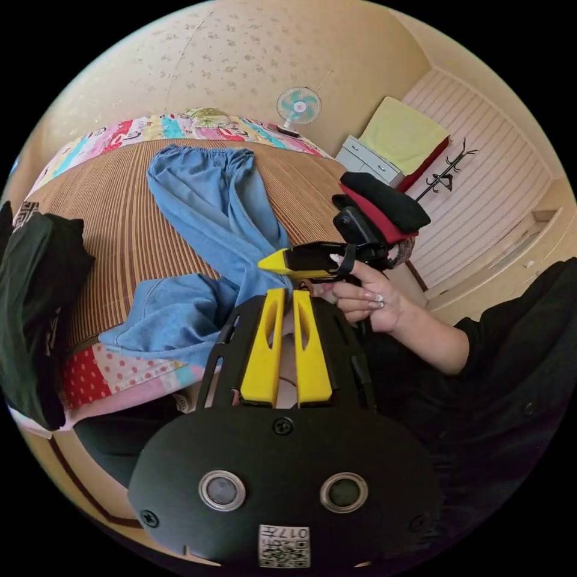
Q: in the picture how much farther away the surface at (356, 200) is than the surface at (236, 186)
A rough figure will do.
A: approximately 9 inches
Q: Distance of the surface at (229, 254) from the lens? A rough figure will do.
A: approximately 12 inches
Q: Judge whether the surface at (430, 289) lies more than 30 inches away from the camera.
A: yes
Q: In this picture, how far from the camera is the surface at (317, 206)? A rough figure will do.
A: approximately 23 inches
Q: Could you estimate how far the surface at (433, 248) is from the camera? A rough figure will do.
A: approximately 78 inches
Q: Can you estimate how far the surface at (356, 200) is from the surface at (430, 289)? A rough figure will do.
A: approximately 99 inches
